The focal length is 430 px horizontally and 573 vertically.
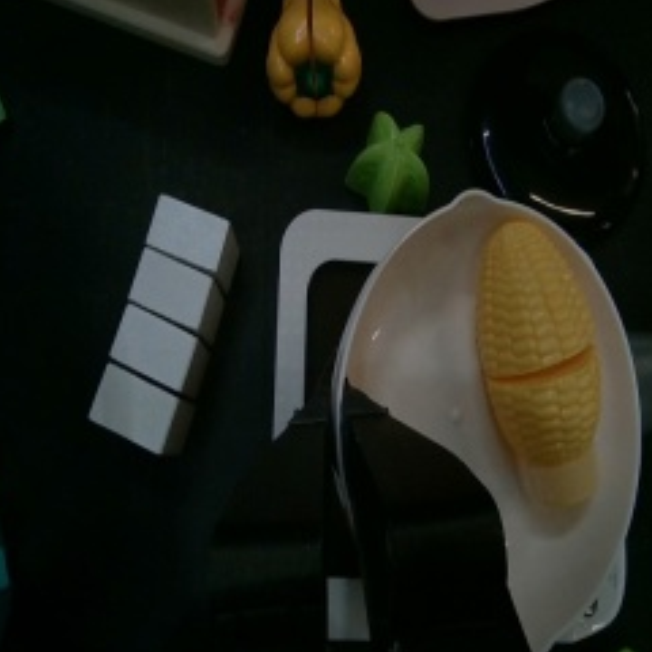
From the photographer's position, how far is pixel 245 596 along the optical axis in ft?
0.23

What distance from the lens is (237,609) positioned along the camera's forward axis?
2.73 inches

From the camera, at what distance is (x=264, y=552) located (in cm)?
7.0

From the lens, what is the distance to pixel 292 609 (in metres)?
0.07
